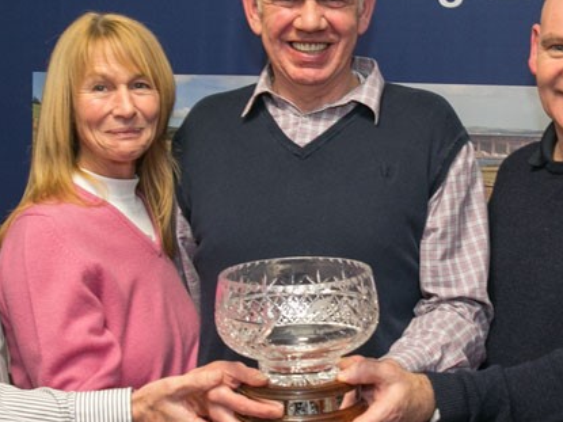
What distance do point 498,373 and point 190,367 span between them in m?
0.63

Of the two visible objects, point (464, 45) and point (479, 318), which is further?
point (464, 45)

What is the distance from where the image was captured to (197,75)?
2.64 meters

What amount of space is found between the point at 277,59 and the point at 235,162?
207mm

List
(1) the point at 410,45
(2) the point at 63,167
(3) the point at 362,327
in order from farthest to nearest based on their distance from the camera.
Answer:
(1) the point at 410,45
(2) the point at 63,167
(3) the point at 362,327

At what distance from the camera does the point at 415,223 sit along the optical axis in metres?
2.04

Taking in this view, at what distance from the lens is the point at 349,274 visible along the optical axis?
1.90 m

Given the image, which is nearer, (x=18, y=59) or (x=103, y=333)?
(x=103, y=333)

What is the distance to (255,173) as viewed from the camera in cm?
209

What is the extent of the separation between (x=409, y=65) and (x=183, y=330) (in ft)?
2.69

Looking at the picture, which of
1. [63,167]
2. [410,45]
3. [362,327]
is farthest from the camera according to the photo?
[410,45]

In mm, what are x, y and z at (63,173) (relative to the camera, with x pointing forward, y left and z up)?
(2133, 406, 69)

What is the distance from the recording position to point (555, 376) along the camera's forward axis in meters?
1.83

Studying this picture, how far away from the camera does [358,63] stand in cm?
221

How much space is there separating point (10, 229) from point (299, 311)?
0.63 metres

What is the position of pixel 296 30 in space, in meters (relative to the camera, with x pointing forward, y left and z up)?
(2.05, -0.03, 0.33)

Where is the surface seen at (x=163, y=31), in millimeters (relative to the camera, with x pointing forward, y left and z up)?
(2664, 272, 415)

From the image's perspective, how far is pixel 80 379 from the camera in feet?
6.48

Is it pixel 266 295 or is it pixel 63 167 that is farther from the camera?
pixel 63 167

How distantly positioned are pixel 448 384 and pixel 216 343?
18.3 inches

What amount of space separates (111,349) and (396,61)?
0.97 metres

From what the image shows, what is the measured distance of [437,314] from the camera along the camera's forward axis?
199cm

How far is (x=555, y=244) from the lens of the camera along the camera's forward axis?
197cm
